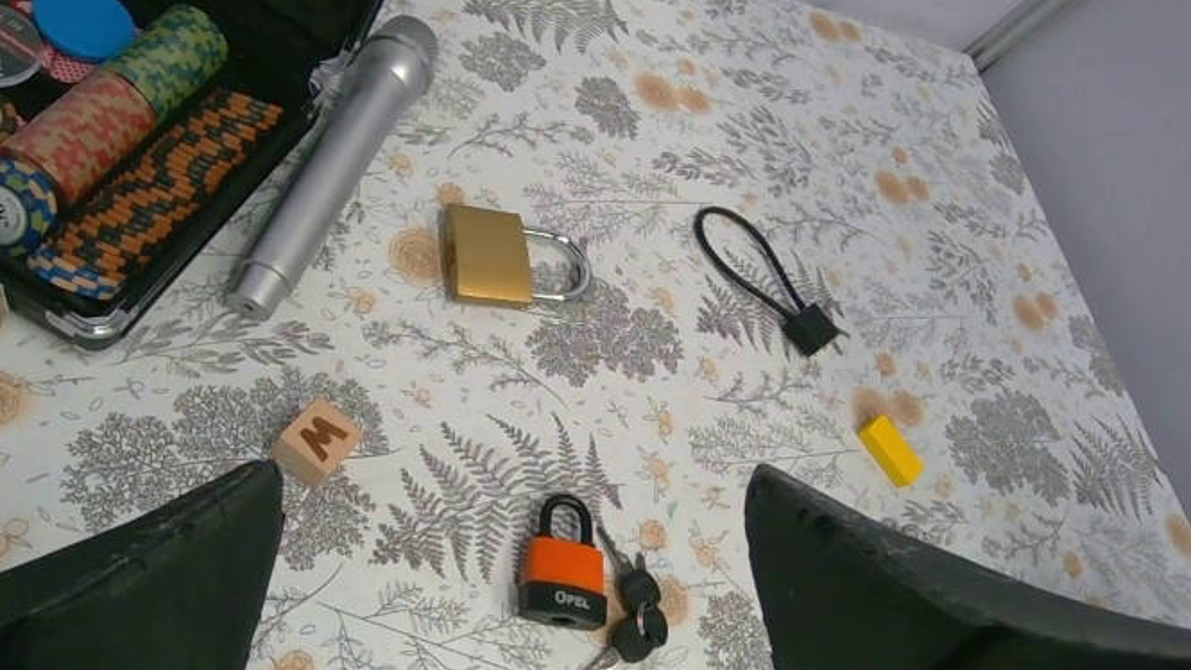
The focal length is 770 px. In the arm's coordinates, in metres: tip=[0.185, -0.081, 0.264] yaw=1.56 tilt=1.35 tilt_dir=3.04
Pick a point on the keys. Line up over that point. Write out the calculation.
Keys: pixel (634, 618)
Spot straight below the gripper: (296, 638)
Error right in the picture ≈ 0.179 m
Error up in the picture ≈ 0.020 m
Picture right, in the arm's axes = (cos(yaw), sin(yaw)) = (cos(1.56), sin(1.56)) = (0.011, 1.000)
Picture up, in the arm's axes = (-sin(yaw), cos(yaw)) = (-1.000, 0.011)
Move = error right × picture right + error up × picture up = 0.179 × (0.011, 1.000) + 0.020 × (-1.000, 0.011) = (-0.018, 0.179) m
Target = tip + move = (0.185, -0.081) + (-0.018, 0.179) = (0.167, 0.098) m
Distance to move = √((-0.018)² + 0.179²) = 0.180 m
Lined up before moving (within 0.02 m)? 0.180 ≥ 0.02, so no
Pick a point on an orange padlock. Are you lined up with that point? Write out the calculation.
Orange padlock: pixel (563, 563)
Spot straight below the gripper: (296, 638)
Error right in the picture ≈ 0.130 m
Error up in the picture ≈ 0.043 m
Picture right, in the arm's axes = (cos(yaw), sin(yaw)) = (cos(1.56), sin(1.56)) = (0.011, 1.000)
Picture up, in the arm's axes = (-sin(yaw), cos(yaw)) = (-1.000, 0.011)
Move = error right × picture right + error up × picture up = 0.130 × (0.011, 1.000) + 0.043 × (-1.000, 0.011) = (-0.042, 0.130) m
Target = tip + move = (0.185, -0.081) + (-0.042, 0.130) = (0.143, 0.049) m
Distance to move = √((-0.042)² + 0.130²) = 0.137 m
Lined up (within 0.02 m)? 0.137 ≥ 0.02, so no
